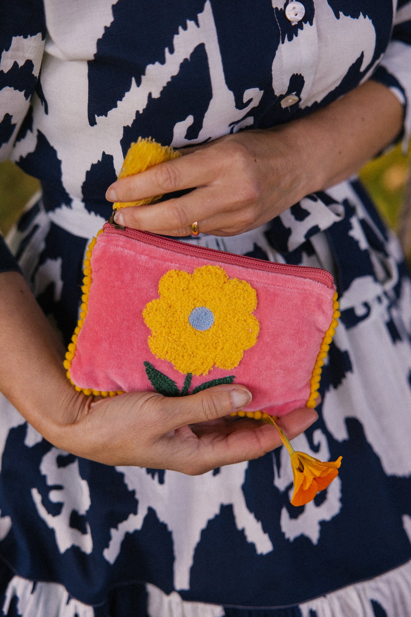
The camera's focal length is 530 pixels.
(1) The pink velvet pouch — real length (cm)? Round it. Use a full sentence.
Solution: End to end, the pink velvet pouch spans about 17 cm.
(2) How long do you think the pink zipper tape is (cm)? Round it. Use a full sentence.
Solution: At its longest, the pink zipper tape measures roughly 16 cm.
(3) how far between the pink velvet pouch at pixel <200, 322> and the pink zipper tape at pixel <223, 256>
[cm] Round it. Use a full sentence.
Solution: The pink zipper tape at pixel <223, 256> lies at a distance from the pink velvet pouch at pixel <200, 322> of about 5 cm.
